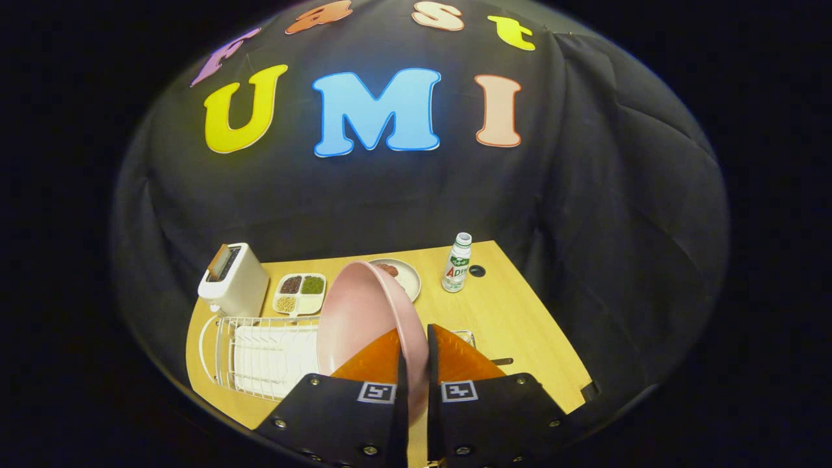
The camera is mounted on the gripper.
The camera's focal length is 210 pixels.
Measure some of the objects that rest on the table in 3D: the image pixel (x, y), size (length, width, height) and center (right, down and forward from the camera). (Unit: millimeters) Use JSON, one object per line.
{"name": "white bottle", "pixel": [455, 272], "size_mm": [51, 40, 200], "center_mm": [99, 100, 528]}

